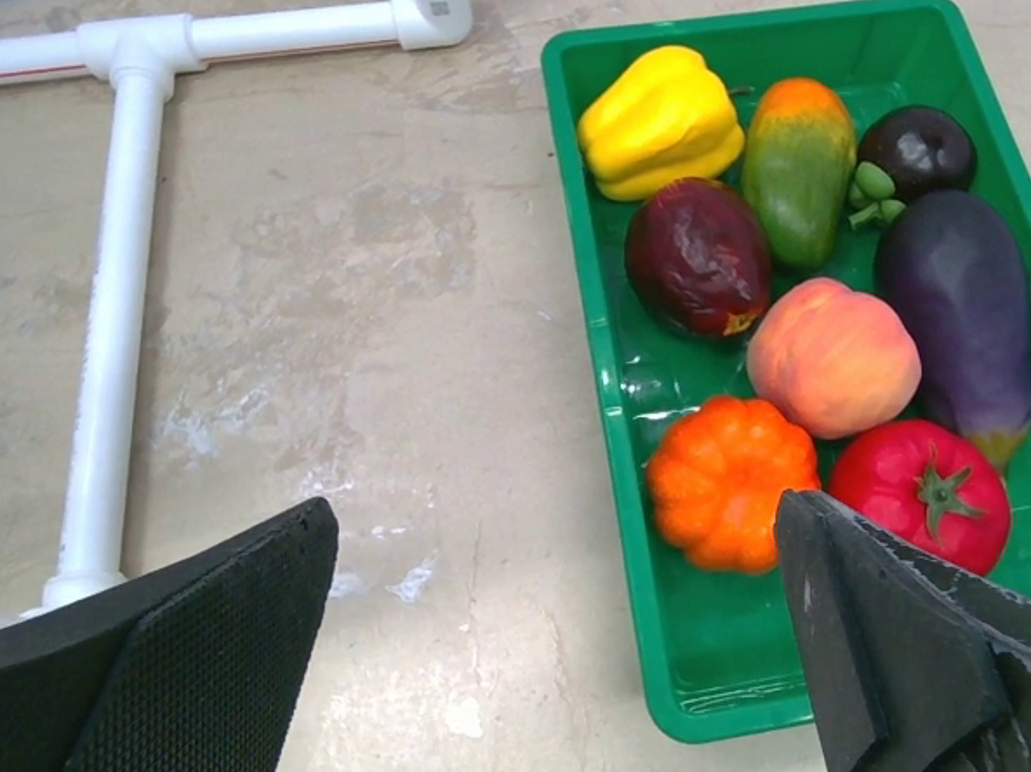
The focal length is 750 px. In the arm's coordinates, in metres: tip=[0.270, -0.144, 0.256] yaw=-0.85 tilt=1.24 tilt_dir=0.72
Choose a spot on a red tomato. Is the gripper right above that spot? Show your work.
Red tomato: pixel (917, 479)
Going straight down, the gripper lands at: (588, 620)
Gap right in the image ≈ 0.147 m
Gap up in the image ≈ 0.053 m
Image right, in the arm's axes = (cos(yaw), sin(yaw)) = (cos(-0.85), sin(-0.85)) = (0.660, -0.751)
Image up, in the arm's axes = (-sin(yaw), cos(yaw)) = (0.751, 0.660)
Move = gap right * image right + gap up * image up = 0.147 * (0.660, -0.751) + 0.053 * (0.751, 0.660) = (0.137, -0.075) m
New position = tip + move = (0.270, -0.144) + (0.137, -0.075) = (0.407, -0.219) m
Length of the move = sqrt(0.137^2 + (-0.075)^2) = 0.156 m
Lined up (within 0.02 m)? 0.156 >= 0.02, so no
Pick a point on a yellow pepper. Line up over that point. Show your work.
Yellow pepper: pixel (659, 131)
Going straight down, the gripper lands at: (588, 620)
Gap right in the image ≈ 0.037 m
Gap up in the image ≈ 0.243 m
Image right, in the arm's axes = (cos(yaw), sin(yaw)) = (cos(-0.85), sin(-0.85)) = (0.660, -0.751)
Image up, in the arm's axes = (-sin(yaw), cos(yaw)) = (0.751, 0.660)
Move = gap right * image right + gap up * image up = 0.037 * (0.660, -0.751) + 0.243 * (0.751, 0.660) = (0.207, 0.133) m
New position = tip + move = (0.270, -0.144) + (0.207, 0.133) = (0.477, -0.011) m
Length of the move = sqrt(0.207^2 + 0.133^2) = 0.246 m
Lined up already (within 0.02 m)? 0.246 >= 0.02, so no
